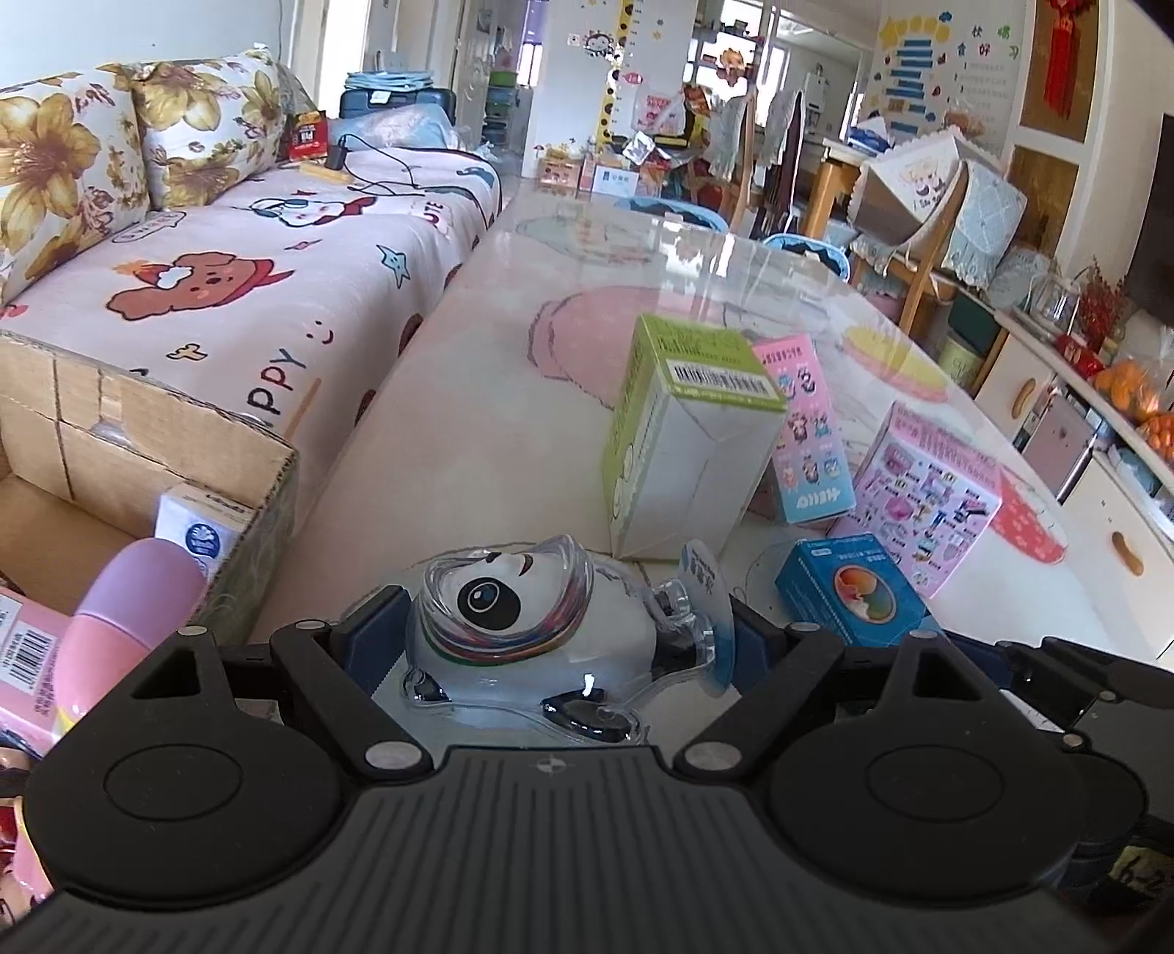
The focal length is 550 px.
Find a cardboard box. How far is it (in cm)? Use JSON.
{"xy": [698, 409], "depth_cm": 16.7}
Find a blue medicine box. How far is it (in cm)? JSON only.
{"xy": [841, 584], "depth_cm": 18.0}
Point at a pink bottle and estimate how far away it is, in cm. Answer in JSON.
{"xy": [148, 591], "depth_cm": 10.9}
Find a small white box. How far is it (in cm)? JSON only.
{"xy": [609, 180], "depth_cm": 338.9}
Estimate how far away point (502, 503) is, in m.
0.226
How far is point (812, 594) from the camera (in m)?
0.184
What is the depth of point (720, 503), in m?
0.191
